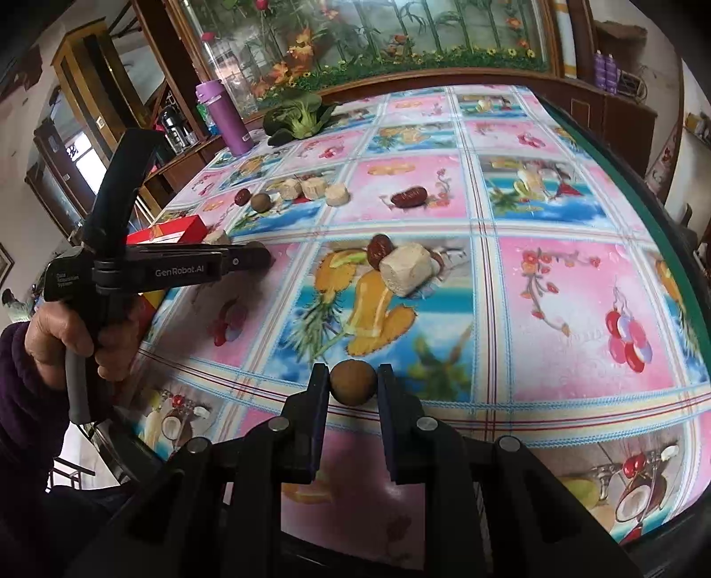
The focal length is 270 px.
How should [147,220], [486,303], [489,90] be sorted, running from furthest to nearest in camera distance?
[147,220] > [489,90] > [486,303]

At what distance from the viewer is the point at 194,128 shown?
1.245m

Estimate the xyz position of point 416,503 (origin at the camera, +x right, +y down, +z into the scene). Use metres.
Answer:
(0.028, 0.089, 0.094)

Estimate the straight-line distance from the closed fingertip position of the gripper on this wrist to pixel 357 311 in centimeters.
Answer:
5.5

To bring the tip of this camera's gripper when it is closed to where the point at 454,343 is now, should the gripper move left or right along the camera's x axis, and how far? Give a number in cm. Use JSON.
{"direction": "right", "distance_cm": 5.5}

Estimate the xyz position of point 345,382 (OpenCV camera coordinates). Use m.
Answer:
(-0.003, 0.034, 0.110)

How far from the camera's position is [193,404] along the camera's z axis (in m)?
0.162

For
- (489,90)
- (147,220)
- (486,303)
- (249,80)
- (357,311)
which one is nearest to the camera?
(486,303)

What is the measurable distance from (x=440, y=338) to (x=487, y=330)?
0.028 meters

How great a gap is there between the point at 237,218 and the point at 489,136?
354mm

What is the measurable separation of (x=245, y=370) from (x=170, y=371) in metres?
0.086

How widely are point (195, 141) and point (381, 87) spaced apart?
1.202 metres

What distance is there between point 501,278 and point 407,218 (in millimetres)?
97

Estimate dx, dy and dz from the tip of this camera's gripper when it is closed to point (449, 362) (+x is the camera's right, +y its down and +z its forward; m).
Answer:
(0.050, -0.004, 0.006)

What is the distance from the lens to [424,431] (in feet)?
0.243

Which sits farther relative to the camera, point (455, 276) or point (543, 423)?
point (455, 276)

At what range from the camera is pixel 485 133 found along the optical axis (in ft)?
0.971

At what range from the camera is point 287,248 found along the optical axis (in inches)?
9.51

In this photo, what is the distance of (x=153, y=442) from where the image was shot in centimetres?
14.8

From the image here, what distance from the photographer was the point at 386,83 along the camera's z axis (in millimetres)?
951

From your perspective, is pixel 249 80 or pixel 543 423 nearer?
pixel 543 423

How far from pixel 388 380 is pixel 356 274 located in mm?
105

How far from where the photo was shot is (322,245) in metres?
0.228

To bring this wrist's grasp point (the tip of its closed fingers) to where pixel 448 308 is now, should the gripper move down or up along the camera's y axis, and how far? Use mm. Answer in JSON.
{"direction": "up", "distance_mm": 32}

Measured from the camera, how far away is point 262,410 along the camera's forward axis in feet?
0.482

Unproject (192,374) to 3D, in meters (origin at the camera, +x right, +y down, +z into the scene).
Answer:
(-0.124, 0.057, 0.181)

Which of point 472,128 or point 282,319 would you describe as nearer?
point 282,319
